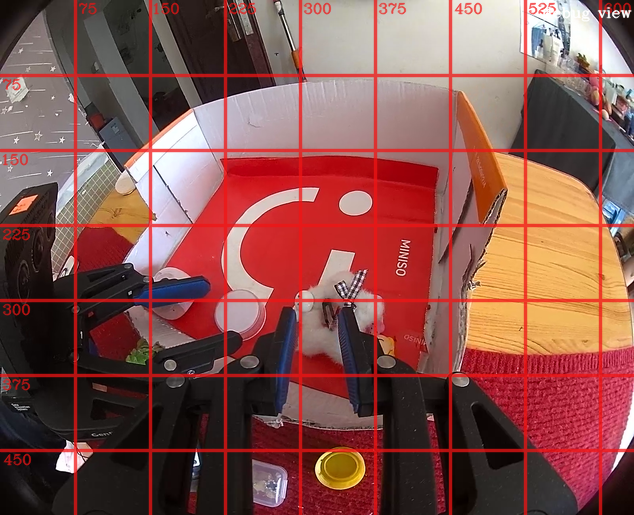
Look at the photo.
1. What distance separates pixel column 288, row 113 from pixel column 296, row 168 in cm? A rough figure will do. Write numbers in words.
Six centimetres
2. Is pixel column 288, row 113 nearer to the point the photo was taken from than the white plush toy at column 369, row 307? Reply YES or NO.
NO
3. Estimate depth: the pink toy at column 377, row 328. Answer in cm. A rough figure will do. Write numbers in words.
Fourteen centimetres
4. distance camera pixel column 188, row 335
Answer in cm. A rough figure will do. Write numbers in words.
Eighteen centimetres
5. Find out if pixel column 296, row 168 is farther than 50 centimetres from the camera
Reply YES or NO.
NO
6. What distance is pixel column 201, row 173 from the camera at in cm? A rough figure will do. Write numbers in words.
Twenty-six centimetres
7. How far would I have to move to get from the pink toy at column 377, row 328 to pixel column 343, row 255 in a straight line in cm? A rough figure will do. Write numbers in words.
Eight centimetres
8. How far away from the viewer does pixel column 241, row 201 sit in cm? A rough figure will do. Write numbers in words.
Twenty-six centimetres
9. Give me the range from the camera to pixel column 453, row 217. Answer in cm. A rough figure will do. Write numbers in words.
Sixteen centimetres
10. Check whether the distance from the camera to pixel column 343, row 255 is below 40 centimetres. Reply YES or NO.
YES
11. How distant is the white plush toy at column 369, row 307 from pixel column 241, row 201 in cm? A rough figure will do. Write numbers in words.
Nineteen centimetres
